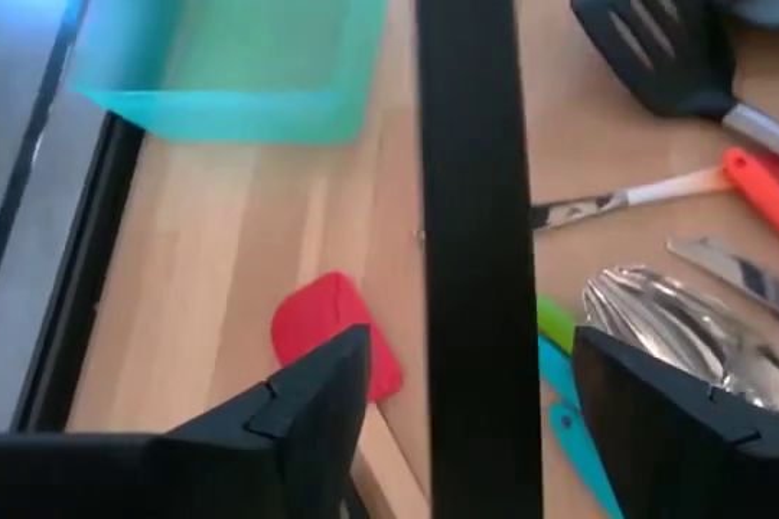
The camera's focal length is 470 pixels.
sideways alignment to the black handle @ <543, 216>: 0.061 m right.
TCP to the black handle @ <543, 216> along tool axis: 0.186 m.
